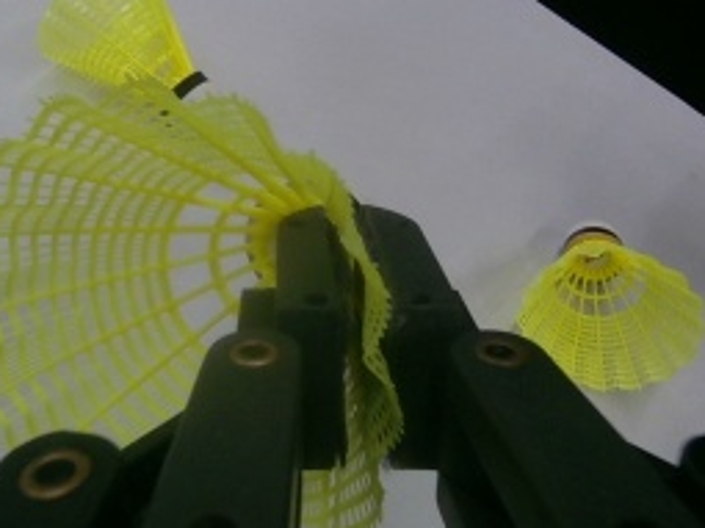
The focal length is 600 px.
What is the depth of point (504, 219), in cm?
30.5
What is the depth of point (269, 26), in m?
0.354
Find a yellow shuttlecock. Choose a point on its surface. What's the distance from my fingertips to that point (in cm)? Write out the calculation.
Where the fingertips would meet: pixel (336, 261), depth ~ 11.4 cm
Yellow shuttlecock: pixel (106, 34), depth ~ 24.9 cm
Ahead = object depth - fingertip depth = 24.9 - 11.4 = 13.5 cm
Right of the fingertips ~ -8.4 cm
Down from the fingertips ~ -8.5 cm
Straight-line distance = sqrt(ahead**2 + right**2 + down**2) = sqrt(13.5**2 + (-8.4)**2 + (-8.5)**2) = 18.0 cm
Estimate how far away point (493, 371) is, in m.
0.069
